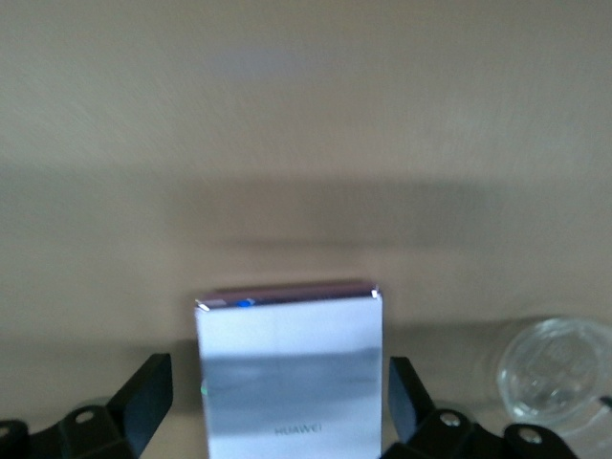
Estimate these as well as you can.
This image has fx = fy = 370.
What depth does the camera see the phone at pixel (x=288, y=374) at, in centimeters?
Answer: 15.6 cm
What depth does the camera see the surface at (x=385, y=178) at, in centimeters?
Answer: 15.9 cm
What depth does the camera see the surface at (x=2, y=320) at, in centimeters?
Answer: 15.2 cm
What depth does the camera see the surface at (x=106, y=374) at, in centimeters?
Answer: 16.1 cm
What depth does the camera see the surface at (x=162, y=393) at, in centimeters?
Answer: 14.0 cm
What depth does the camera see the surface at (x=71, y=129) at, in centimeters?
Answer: 14.2 cm
